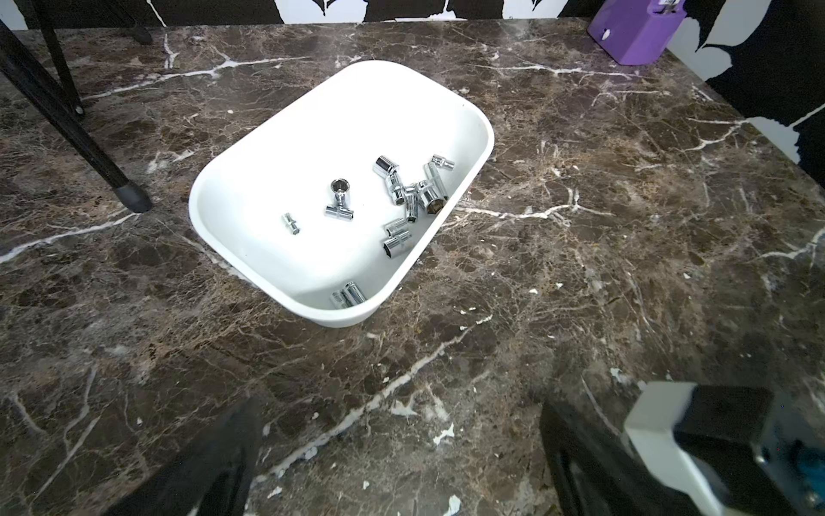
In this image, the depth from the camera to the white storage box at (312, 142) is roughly 28.7 centimeters.
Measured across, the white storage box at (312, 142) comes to 16.6 centimeters.
